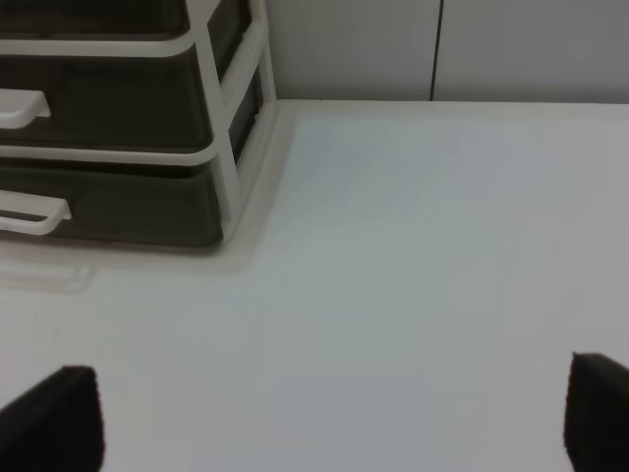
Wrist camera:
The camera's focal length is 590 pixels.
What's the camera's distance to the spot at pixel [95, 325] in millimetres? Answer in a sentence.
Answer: That's 472 mm.
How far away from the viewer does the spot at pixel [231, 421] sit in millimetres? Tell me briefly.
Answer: About 410 mm from the camera.
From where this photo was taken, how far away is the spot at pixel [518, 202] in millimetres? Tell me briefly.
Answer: Around 542 mm.
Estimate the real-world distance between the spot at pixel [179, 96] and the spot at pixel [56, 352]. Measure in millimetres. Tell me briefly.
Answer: Best guess: 216 mm.
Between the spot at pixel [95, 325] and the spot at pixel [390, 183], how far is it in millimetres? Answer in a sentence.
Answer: The distance is about 293 mm.
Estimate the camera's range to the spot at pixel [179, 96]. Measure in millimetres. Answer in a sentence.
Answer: It's about 423 mm away.
